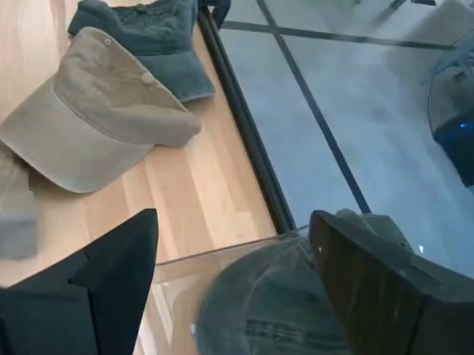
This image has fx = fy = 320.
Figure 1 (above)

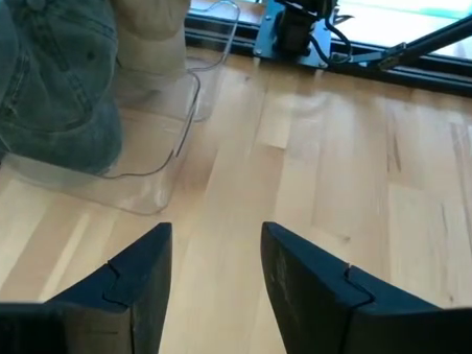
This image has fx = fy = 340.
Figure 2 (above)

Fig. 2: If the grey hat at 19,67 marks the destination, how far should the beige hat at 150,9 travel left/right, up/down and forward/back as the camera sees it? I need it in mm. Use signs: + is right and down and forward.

-117, 93, -77

